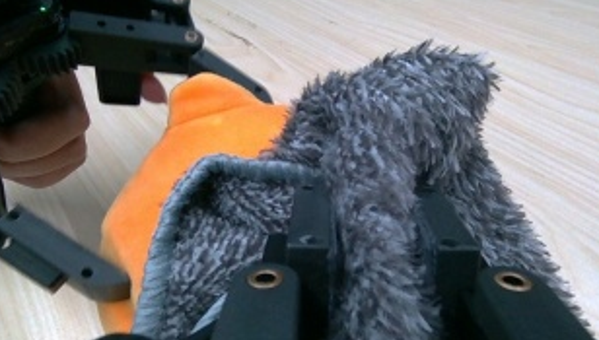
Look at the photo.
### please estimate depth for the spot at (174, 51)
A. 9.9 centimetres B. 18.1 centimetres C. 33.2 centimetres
B. 18.1 centimetres

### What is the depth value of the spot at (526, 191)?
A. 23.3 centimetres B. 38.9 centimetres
A. 23.3 centimetres

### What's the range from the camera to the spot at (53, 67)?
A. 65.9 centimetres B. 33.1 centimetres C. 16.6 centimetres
C. 16.6 centimetres

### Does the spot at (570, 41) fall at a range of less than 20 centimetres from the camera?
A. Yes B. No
B. No

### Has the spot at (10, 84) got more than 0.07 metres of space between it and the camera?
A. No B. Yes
B. Yes

